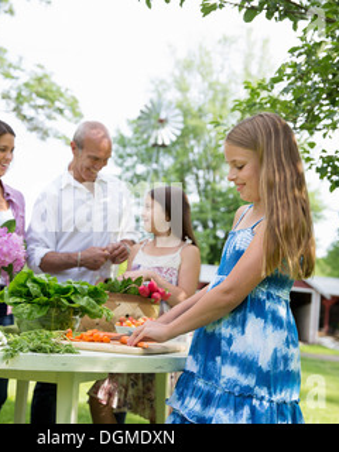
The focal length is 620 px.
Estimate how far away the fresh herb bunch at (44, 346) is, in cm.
187.1
